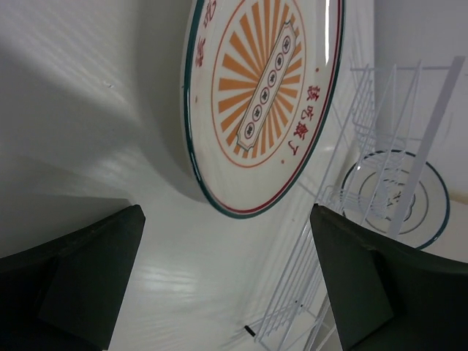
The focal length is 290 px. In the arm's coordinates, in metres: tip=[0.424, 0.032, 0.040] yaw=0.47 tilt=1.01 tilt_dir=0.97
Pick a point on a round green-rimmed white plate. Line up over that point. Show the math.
Round green-rimmed white plate: at (260, 67)
Going straight down, the gripper lands at: (172, 190)
Gap right in the picture ~ 0.082 m
Gap up in the picture ~ 0.063 m
Picture right, in the arm's axes = (cos(yaw), sin(yaw)) = (cos(0.47), sin(0.47)) = (0.892, 0.453)
Picture up, in the arm's axes = (-sin(yaw), cos(yaw)) = (-0.453, 0.892)
Move = gap right * picture right + gap up * picture up = 0.082 * (0.892, 0.453) + 0.063 * (-0.453, 0.892) = (0.045, 0.093) m
Target = tip + move = (0.424, 0.032) + (0.045, 0.093) = (0.469, 0.125) m
Length of the move = sqrt(0.045**2 + 0.093**2) = 0.103 m
Already lined up (within 0.02 m)? 0.103 >= 0.02, so no
